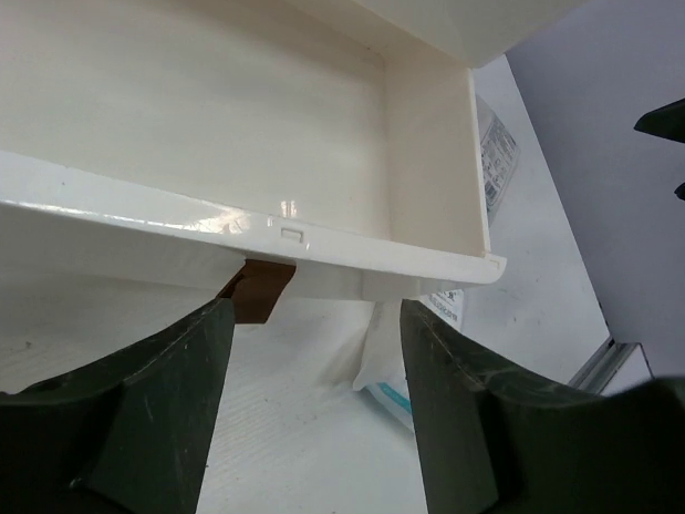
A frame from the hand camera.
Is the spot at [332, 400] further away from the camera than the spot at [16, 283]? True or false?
True.
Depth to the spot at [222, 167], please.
21.5 cm.
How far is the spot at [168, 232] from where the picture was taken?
12.5 cm.
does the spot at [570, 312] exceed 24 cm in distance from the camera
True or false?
True.
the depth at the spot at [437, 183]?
25.2 cm.
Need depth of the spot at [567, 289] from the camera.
59.8 cm.
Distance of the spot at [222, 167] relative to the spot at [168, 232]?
9.8 cm.
